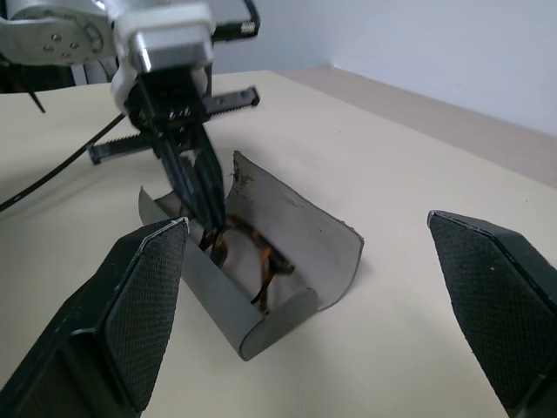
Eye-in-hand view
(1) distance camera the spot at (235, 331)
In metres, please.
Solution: 0.190
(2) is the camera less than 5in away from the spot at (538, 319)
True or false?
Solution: true
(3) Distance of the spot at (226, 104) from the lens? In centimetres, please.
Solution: 24.2
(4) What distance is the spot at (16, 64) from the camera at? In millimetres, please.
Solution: 244
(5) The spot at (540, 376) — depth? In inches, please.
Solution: 2.4
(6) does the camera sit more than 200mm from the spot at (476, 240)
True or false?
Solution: false
